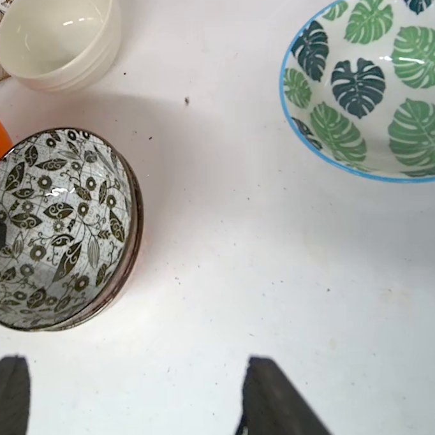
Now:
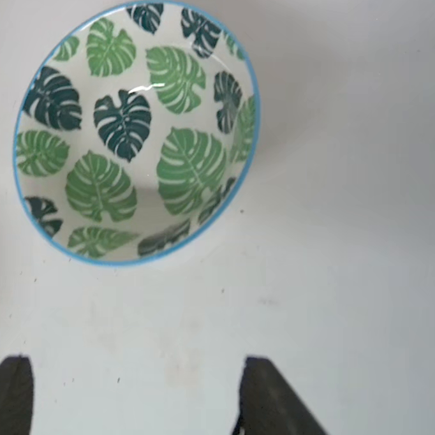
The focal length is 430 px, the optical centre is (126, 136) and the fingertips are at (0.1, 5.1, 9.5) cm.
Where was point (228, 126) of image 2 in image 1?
out of view
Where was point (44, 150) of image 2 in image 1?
[299, 88]
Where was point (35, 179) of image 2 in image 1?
[294, 107]
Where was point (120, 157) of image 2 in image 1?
[351, 113]
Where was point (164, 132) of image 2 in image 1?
[398, 101]
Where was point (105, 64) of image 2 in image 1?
[358, 32]
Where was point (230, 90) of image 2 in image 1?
out of view
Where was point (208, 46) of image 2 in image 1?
out of view
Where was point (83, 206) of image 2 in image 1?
[323, 141]
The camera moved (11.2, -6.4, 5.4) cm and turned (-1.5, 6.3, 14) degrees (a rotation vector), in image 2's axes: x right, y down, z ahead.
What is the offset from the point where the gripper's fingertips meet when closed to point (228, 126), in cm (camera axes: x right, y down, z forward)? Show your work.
Match in image 1: out of view, so can't triangulate
Depth ≈ 21.0 cm
Right of the camera = (x − centre x) × depth / focal length = (228 − 126) × 21.0 / 430 = 5.0 cm
Down from the camera = (y − centre y) × depth / focal length = (126 − 136) × 21.0 / 430 = -0.5 cm
From the fingertips = (right, down, depth) − fingertips = (5.0, -0.5, 21.0) − (0.1, 5.1, 9.5) = (4.9, -5.6, 11.5) cm
Between the fingers? no
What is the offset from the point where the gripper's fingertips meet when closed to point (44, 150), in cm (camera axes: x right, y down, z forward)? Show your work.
Match in image 1: (299, 88)
Lens distortion: small
Corrected for the turn = (299, 88) rotated by (1.5, -6.3, -14) degrees = (230, 45)
Shift in x = 230 − 44 = 186 px
Pixels from centre = 230 − 126 = 104 px
Depth = (focal length × move right − pixels from centre × move ahead) / shift = (430 × 11.2 − 104 × 5.4) / 186 = (4816 − 561.6) / 186 = 4254.4 / 186 = 22.9 cm
Right of the camera = (x − centre x) × depth / focal length = (44 − 126) × 22.9 / 430 = -4.4 cm
Down from the camera = (y − centre y) × depth / focal length = (150 − 136) × 22.9 / 430 = 0.7 cm
From the fingertips = (right, down, depth) − fingertips = (-4.4, 0.7, 22.9) − (0.1, 5.1, 9.5) = (-4.5, -4.4, 13.4) cm
Between the fingers? no
